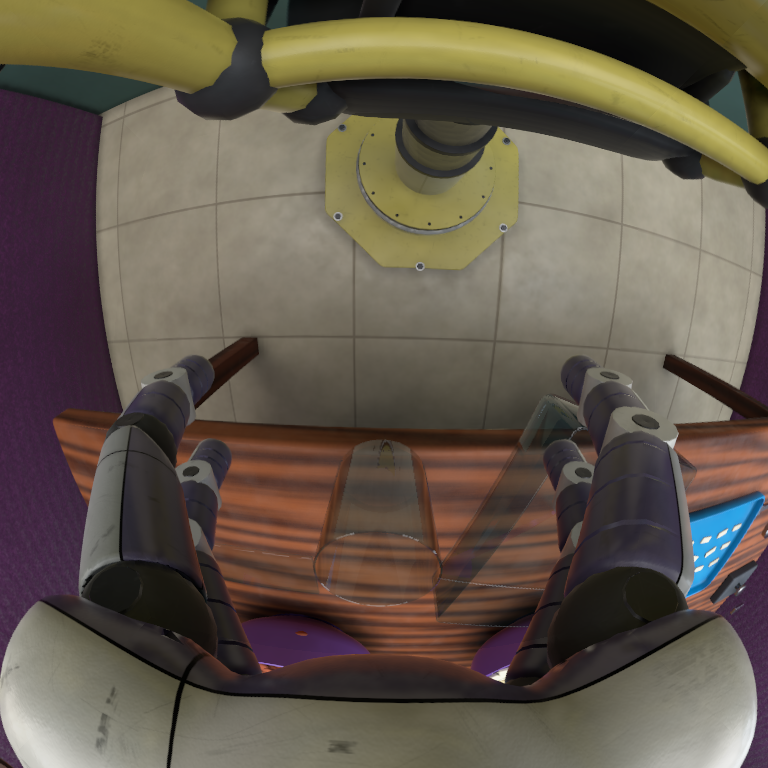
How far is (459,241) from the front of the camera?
912 mm

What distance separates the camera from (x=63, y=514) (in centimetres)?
78.6

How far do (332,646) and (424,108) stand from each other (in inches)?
23.47

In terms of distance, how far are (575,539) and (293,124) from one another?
116.2cm

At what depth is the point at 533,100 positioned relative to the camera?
14.2cm

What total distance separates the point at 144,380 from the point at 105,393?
1375 millimetres

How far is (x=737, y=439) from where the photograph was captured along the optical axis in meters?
0.34

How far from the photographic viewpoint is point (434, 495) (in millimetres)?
368

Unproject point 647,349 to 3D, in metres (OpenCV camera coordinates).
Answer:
(1.013, -0.133, 1.054)

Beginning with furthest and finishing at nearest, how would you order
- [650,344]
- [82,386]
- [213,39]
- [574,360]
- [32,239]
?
[650,344] → [82,386] → [32,239] → [574,360] → [213,39]

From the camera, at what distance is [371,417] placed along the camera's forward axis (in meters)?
1.17

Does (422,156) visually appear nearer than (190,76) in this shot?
No

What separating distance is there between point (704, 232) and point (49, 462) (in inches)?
101.55

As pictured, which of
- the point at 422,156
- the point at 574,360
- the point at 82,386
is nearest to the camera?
the point at 574,360

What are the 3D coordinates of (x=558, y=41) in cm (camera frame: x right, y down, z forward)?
(7.7, -15.1, 8.3)

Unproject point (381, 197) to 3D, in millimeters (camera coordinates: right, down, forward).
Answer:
(-6, -463, 772)

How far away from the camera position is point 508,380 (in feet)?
3.65

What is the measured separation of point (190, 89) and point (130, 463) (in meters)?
0.14

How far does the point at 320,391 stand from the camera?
1140 mm

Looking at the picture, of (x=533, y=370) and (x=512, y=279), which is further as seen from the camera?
(x=533, y=370)

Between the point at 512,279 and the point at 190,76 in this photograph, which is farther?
the point at 512,279

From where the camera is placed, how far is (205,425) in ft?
1.23

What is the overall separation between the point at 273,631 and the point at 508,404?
1.00 m
